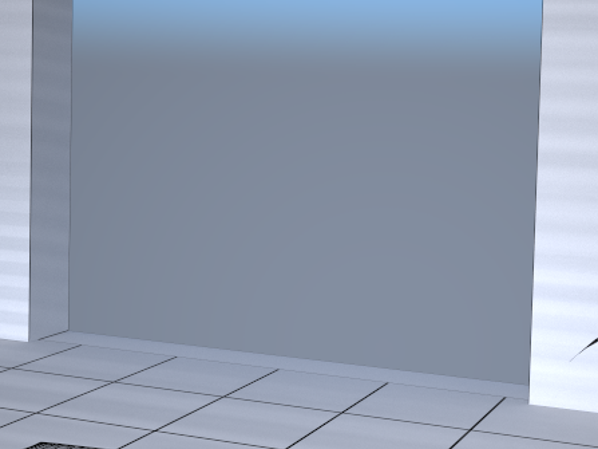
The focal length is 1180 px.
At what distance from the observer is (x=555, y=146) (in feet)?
17.6

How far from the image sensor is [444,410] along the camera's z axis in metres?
5.44

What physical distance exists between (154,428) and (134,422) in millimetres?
123

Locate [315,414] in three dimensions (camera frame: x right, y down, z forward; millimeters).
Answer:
(76, 847, 5351)

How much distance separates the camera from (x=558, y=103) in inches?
211

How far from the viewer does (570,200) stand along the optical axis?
5.37 meters

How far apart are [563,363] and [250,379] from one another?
1.55 meters

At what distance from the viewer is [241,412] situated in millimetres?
5387

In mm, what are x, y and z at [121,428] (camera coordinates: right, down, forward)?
(-748, 857, 5129)

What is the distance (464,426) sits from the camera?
5.18 meters

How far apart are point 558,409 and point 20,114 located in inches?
130

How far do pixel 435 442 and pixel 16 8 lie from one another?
11.1 feet

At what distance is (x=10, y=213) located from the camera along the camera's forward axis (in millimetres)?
6702

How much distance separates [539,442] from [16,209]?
10.7 feet

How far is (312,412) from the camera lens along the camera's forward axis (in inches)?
212

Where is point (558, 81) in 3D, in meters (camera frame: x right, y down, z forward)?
(1.20, -0.66, 5.34)

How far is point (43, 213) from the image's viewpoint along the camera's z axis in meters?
6.75

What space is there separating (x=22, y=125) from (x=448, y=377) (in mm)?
2708
